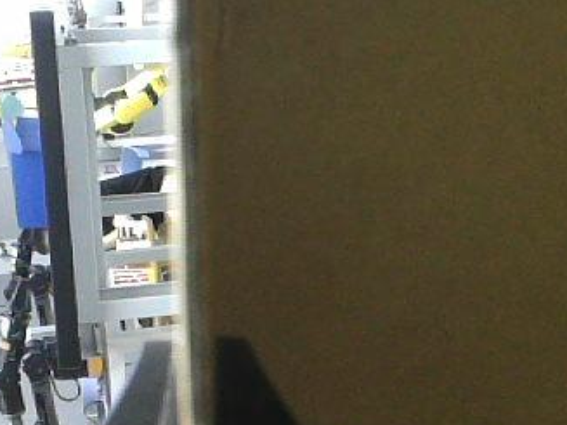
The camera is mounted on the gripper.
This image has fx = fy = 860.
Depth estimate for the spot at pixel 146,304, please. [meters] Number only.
1.92
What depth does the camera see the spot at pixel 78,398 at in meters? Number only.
1.96
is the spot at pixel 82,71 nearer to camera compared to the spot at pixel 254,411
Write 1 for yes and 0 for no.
0
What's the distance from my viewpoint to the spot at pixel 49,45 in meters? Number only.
1.58
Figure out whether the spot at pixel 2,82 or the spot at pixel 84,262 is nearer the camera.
spot at pixel 84,262
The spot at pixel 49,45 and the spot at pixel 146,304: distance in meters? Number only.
0.64
